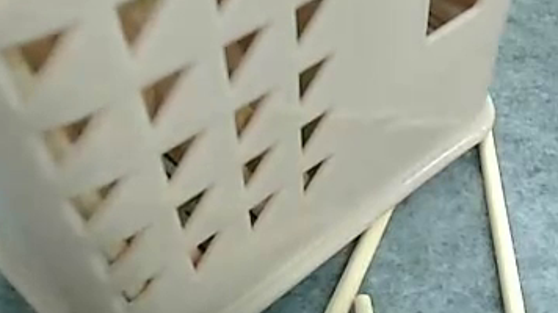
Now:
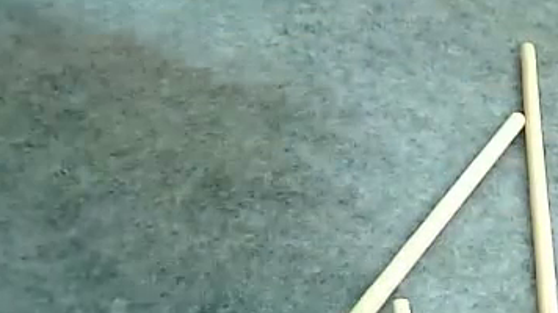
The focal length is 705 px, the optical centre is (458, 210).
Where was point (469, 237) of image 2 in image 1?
[442, 233]
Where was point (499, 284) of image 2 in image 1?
[474, 279]
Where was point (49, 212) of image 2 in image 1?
hidden
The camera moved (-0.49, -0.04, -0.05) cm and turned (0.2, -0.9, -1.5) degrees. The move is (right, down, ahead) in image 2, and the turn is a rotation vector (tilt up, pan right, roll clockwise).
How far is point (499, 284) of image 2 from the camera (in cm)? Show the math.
In image 1: (474, 279)
Lens distortion: small
Corrected for the turn = (474, 279) rotated by (-0.2, 0.9, 1.5) degrees = (483, 282)
Disparity in x = 483 - 499 = -16 px
Pixels from centre = 483 - 458 = 25 px
Depth = (focal length · move right - pixels from centre · move ahead) / disparity = (705 · (-0.49) - 25 · (-0.05)) / (-16) = (-345.45 - (-1.25)) / (-16) = -344.2 / (-16) = 21.5 cm
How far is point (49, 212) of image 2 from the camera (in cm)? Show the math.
In image 1: hidden, so can't triangulate
Estimated depth ≈ 20.2 cm
